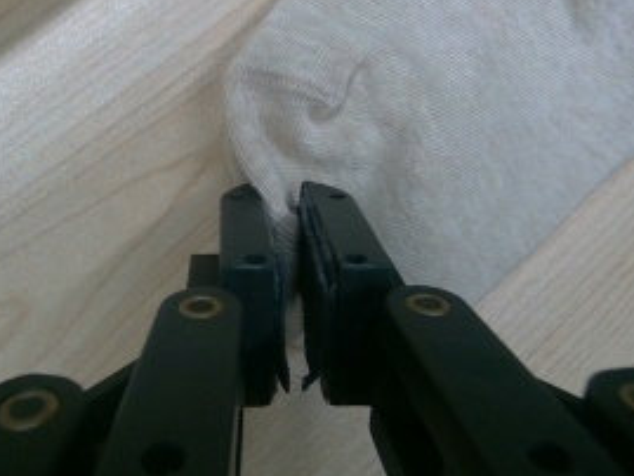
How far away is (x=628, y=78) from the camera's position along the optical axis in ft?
0.41

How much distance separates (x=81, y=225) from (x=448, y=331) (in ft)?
0.25

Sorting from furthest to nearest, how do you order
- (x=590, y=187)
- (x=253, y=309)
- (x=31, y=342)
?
(x=590, y=187) > (x=31, y=342) > (x=253, y=309)

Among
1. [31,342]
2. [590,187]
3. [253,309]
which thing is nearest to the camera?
[253,309]

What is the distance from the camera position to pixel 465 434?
5.3 centimetres

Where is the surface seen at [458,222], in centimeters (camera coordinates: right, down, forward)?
(2.8, -0.3, 11.0)

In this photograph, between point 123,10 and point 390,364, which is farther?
point 123,10

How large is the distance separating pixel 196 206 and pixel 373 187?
0.122ft

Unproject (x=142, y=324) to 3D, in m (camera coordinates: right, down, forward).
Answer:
(-0.037, 0.018, 0.104)

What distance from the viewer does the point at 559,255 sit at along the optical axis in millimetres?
131

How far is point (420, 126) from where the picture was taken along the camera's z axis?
0.349 feet

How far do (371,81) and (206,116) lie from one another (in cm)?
3.5

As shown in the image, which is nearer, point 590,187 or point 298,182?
point 298,182

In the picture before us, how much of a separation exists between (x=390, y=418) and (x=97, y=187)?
7.2 cm

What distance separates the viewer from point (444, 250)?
11.0 centimetres

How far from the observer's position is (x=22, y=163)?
98mm

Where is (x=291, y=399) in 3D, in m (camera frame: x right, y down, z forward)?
(-0.006, 0.035, 0.112)

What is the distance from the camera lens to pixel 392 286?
78 millimetres

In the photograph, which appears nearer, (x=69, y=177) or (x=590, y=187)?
(x=69, y=177)

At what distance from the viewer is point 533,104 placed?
4.49 inches

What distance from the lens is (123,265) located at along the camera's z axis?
0.10 m

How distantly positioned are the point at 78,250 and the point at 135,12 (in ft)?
0.17

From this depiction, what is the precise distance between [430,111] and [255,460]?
8.2 cm
